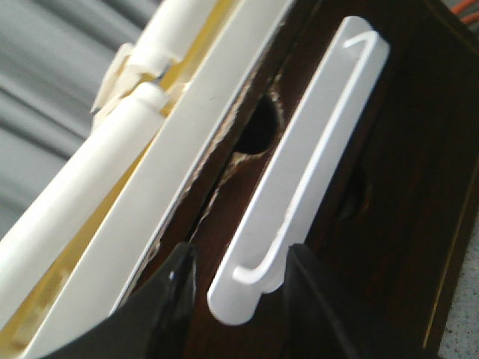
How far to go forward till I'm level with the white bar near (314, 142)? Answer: Still 0.104 m.
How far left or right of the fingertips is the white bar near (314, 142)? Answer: About 0.045 m right, I think.
